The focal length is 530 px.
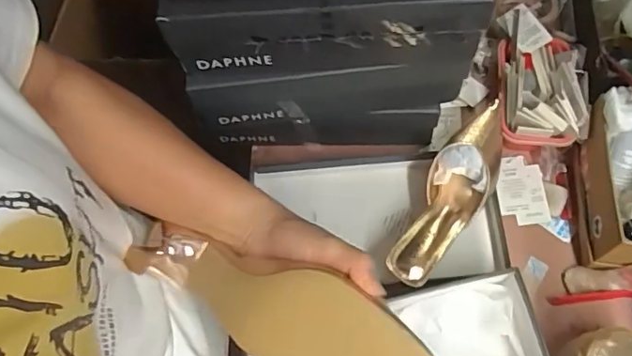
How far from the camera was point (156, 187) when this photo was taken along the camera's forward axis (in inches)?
16.64

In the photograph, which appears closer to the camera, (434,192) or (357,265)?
(357,265)

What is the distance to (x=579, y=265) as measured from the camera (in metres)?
0.61

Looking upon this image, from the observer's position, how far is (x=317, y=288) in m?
0.38

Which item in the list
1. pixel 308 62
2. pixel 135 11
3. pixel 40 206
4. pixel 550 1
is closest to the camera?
pixel 40 206

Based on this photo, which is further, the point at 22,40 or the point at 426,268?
the point at 426,268

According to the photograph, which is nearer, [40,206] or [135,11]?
[40,206]

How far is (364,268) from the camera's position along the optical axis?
1.254 feet

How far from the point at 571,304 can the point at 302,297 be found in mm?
385

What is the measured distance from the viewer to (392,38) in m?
0.49

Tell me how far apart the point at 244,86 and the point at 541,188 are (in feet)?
1.28

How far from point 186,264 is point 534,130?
42.7 centimetres

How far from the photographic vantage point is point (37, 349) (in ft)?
0.87

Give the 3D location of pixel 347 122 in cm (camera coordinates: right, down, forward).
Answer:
(4.1, -7.0, 66.0)

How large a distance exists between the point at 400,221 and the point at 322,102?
0.18 metres

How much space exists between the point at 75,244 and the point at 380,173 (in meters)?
0.44

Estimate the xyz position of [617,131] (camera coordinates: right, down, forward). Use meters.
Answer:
(0.340, -0.052, 0.558)

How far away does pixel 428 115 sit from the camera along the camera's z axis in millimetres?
628

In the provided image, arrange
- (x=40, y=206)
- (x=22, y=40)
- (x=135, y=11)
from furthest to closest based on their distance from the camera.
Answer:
(x=135, y=11)
(x=22, y=40)
(x=40, y=206)

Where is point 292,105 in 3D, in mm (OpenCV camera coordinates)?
(-26, -82, 599)

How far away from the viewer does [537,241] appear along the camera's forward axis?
24.94 inches

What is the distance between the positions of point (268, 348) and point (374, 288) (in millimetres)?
86

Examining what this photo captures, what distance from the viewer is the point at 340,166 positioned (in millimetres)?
681
